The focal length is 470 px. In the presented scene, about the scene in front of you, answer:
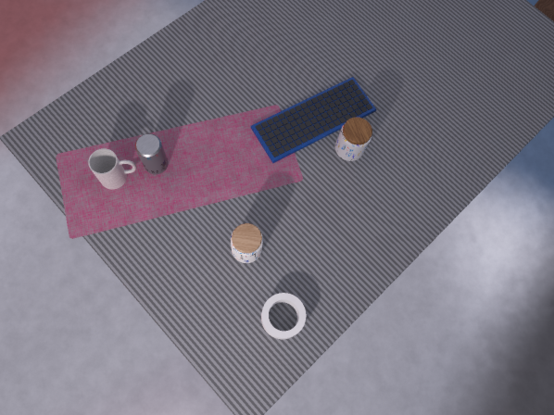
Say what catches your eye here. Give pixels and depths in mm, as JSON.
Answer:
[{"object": "jar", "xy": [353, 139], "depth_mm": 1258}, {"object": "keyboard", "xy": [311, 119], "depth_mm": 1380}, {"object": "can", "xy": [151, 153], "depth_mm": 1198}]

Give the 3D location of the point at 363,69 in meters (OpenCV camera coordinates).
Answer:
(0.269, -0.430, 1.470)

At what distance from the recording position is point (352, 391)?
197.2cm

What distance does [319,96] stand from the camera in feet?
4.616

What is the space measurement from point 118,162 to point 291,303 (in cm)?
56.8

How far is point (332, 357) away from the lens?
2011mm

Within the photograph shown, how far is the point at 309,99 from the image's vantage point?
1405mm

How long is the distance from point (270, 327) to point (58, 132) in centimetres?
80.0

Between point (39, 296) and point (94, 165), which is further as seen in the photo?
point (39, 296)

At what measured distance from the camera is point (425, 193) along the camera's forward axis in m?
1.347

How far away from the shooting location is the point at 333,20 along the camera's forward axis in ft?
4.997

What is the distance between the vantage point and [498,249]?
7.277 ft

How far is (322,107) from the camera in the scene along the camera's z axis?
4.578 ft

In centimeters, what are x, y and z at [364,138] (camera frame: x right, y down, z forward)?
(23.3, -18.4, 126.1)

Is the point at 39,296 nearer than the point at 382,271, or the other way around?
the point at 382,271

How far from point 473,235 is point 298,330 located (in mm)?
1401

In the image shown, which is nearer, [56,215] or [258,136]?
[258,136]

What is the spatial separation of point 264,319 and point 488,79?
102.8cm
